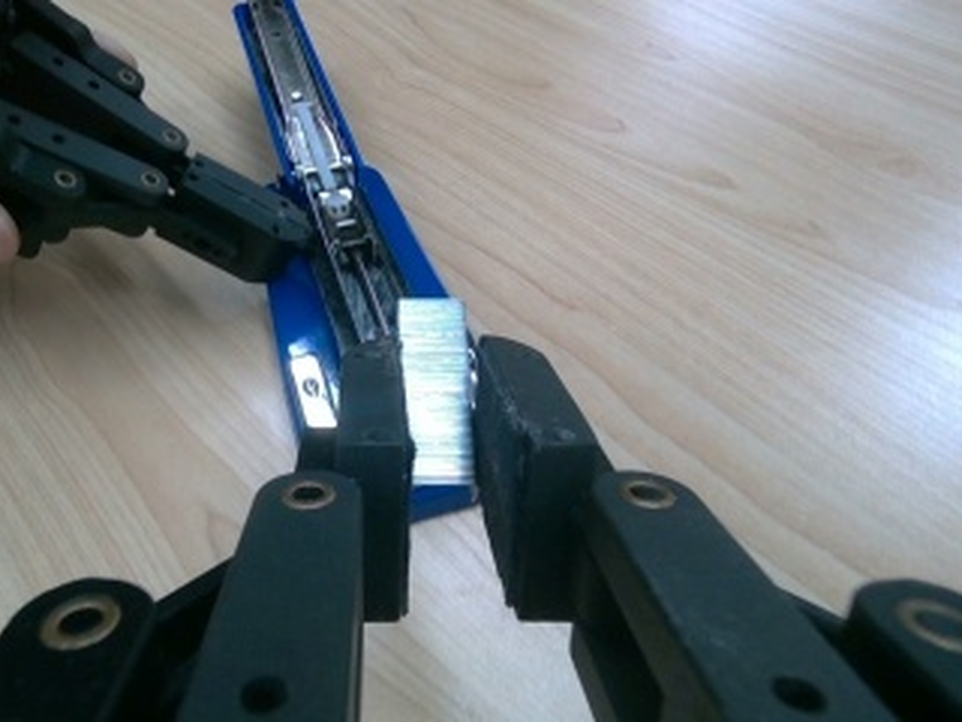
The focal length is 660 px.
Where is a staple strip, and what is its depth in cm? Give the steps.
Position in the image: (437, 389)
Edges: (431, 299), (448, 485)
Span in pixels = √((448 − 431)² + (485 − 299)²) = 187 px
Physical span ≈ 2.8 cm
Distance = focal length × physical span / span in pixels = 660 × 2.8 / 187 = 9.9 cm
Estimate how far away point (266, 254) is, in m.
0.19
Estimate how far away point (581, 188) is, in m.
0.25
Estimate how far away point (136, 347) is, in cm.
20.9
